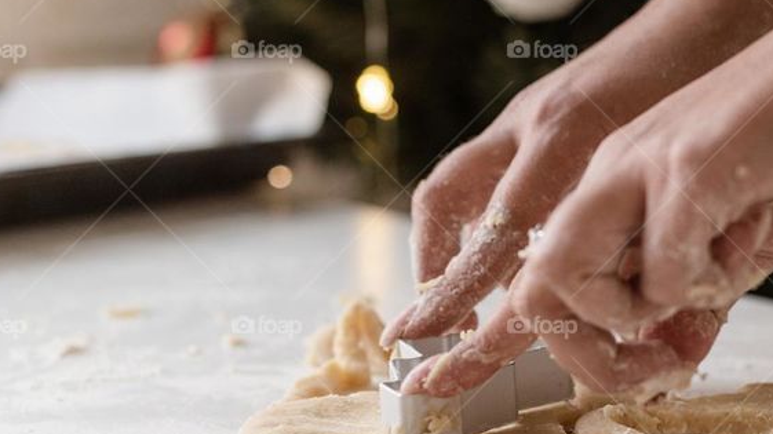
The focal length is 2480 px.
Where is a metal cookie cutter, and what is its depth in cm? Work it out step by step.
Pixel: (465, 407)
Edges: (382, 414), (571, 378)
Apparent size = sqrt((571 - 382)^2 + (414 - 378)^2) = 192 px
Actual size: about 6.7 cm
Depth = focal length * actual size / apparent size = 2480 * 6.7 / 192 = 86.5 cm
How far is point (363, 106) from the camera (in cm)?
161.5
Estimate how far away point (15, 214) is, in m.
1.189
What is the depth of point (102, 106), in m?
1.410
